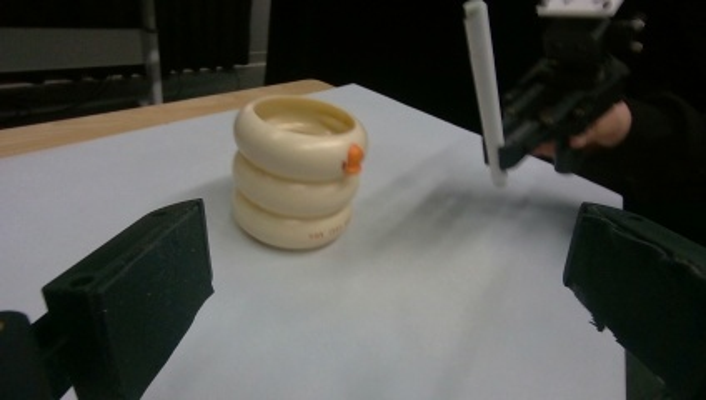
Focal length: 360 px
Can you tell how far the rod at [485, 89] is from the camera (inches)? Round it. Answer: 9 inches.
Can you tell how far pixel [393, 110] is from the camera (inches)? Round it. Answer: 25 inches.
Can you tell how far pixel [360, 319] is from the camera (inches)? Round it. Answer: 10 inches.
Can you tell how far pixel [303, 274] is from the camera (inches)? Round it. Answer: 11 inches.
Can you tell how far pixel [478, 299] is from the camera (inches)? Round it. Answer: 12 inches.
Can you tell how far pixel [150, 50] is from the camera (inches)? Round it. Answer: 63 inches.
